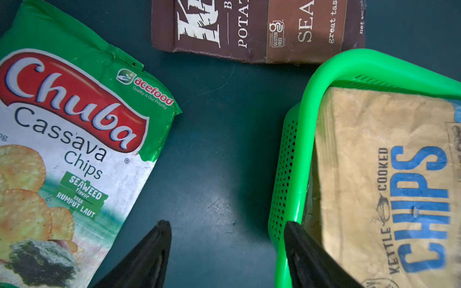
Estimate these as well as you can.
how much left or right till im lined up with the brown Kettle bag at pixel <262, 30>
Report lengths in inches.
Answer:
1.8 right
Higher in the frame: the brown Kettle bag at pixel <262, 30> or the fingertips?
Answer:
the brown Kettle bag at pixel <262, 30>
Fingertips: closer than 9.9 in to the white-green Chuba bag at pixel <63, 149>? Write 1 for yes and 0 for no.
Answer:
1
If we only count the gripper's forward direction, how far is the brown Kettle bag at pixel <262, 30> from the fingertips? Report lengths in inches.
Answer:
7.4
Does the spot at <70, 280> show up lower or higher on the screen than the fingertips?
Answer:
lower
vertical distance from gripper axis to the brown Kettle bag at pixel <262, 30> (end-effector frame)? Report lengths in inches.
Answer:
4.4 up
